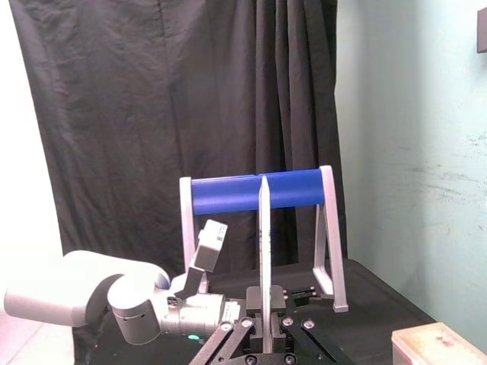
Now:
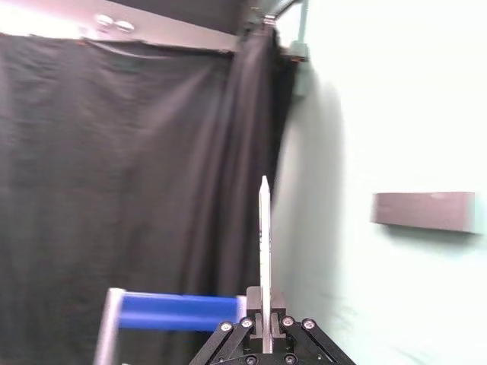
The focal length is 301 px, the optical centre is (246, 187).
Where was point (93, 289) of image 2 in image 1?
[170, 210]
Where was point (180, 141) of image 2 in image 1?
[217, 39]
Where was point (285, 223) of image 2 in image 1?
[353, 106]
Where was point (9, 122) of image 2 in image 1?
[49, 67]
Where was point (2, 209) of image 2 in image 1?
[72, 153]
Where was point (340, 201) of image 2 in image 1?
[423, 49]
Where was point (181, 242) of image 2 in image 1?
[242, 148]
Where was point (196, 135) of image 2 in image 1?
[232, 27]
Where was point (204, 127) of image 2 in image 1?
[239, 14]
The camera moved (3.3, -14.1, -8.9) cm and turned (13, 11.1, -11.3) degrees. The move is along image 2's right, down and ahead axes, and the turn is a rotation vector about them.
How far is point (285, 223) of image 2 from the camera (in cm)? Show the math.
Match in image 1: (353, 106)
Lens distortion: small
Without the rotation = (353, 106) rotated by (-13, -11.1, 11.3) degrees = (295, 193)
Shift in y = 193 - 223 = -30 px
Pixels from centre = 193 - 187 = 6 px
Depth = (focal length * move down - pixels from centre * move ahead) / shift = (301 * (-14.1) - 6 * (-8.9)) / (-30) = (-4244.1 - (-53.4)) / (-30) = -4190.7 / (-30) = 139.7 cm
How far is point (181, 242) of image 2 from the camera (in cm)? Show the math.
Match in image 1: (242, 148)
Lens distortion: small
Without the rotation = (242, 148) rotated by (-13, -11.1, 11.3) degrees = (184, 210)
Shift in y = 210 - 242 = -32 px
Pixels from centre = 210 - 187 = 23 px
Depth = (focal length * move down - pixels from centre * move ahead) / shift = (301 * (-14.1) - 23 * (-8.9)) / (-32) = (-4244.1 - (-204.7)) / (-32) = -4039.4 / (-32) = 126.2 cm
